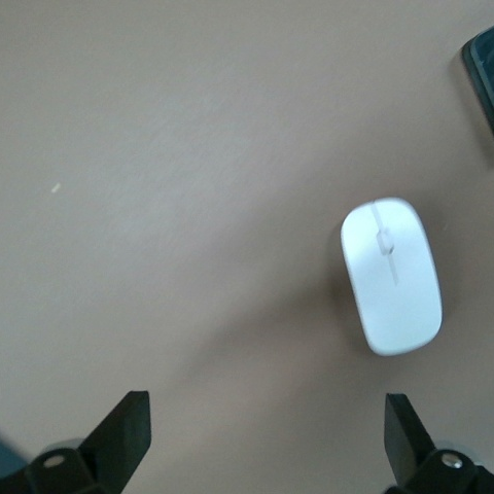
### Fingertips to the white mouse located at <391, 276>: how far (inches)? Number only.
5.6

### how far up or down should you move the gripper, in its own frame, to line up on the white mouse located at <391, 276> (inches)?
up: 1.4

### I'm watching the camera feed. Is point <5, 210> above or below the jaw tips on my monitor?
above

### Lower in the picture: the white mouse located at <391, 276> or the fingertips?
the fingertips

